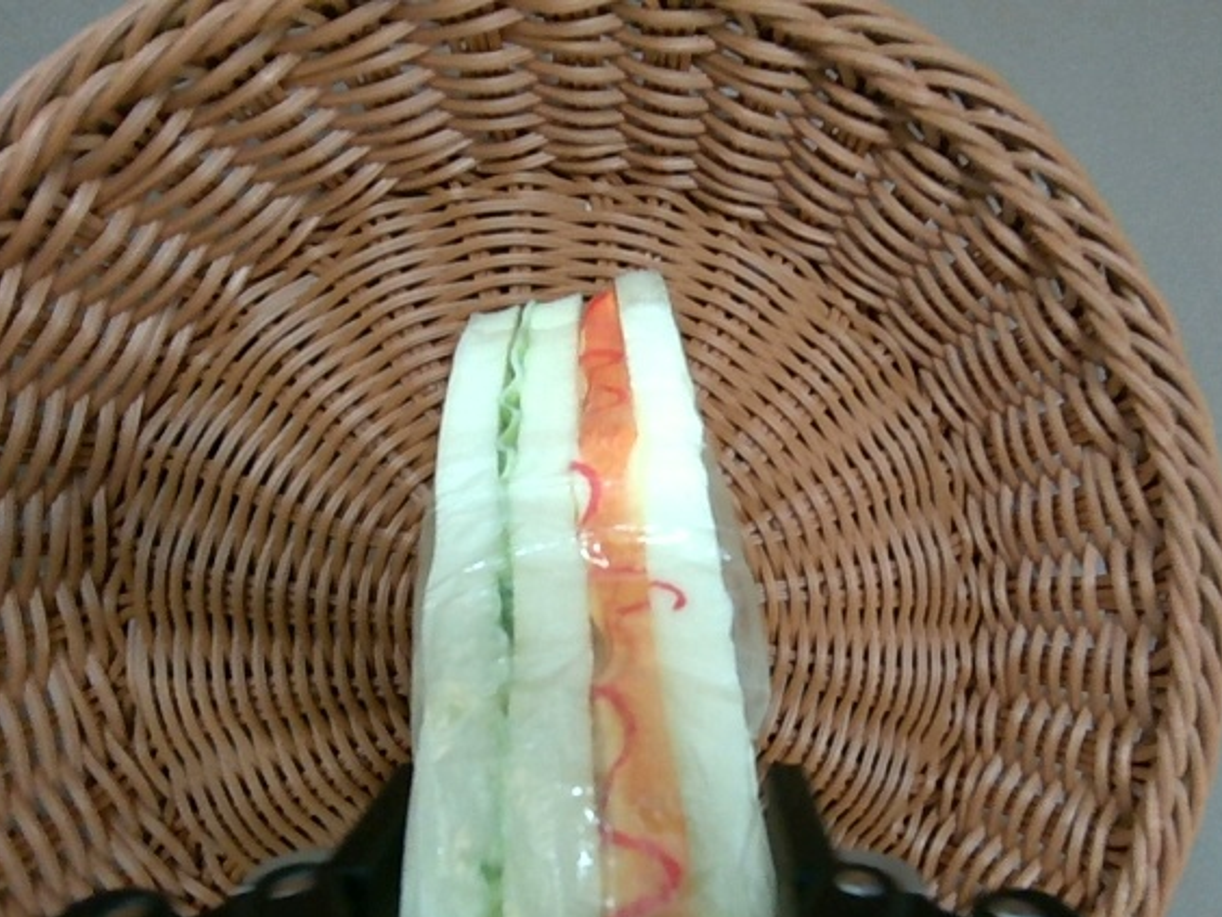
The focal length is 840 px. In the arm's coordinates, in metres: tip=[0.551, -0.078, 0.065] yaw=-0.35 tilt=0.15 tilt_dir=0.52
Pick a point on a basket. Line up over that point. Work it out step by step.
Basket: pixel (245, 211)
Going straight down, the gripper lands at: (606, 800)
Gap right in the image ≈ -0.077 m
Gap up in the image ≈ 0.122 m
Image right, in the arm's axes = (cos(yaw), sin(yaw)) = (cos(-0.35), sin(-0.35)) = (0.939, -0.343)
Image up, in the arm's axes = (-sin(yaw), cos(yaw)) = (0.343, 0.939)
Move = gap right × image right + gap up × image up = -0.077 × (0.939, -0.343) + 0.122 × (0.343, 0.939) = (-0.030, 0.141) m
Goal = tip + move = (0.551, -0.078) + (-0.030, 0.141) = (0.521, 0.063) m
Length of the move = √((-0.030)² + 0.141²) = 0.144 m
Already lined up (within 0.02 m)? 0.144 ≥ 0.02, so no
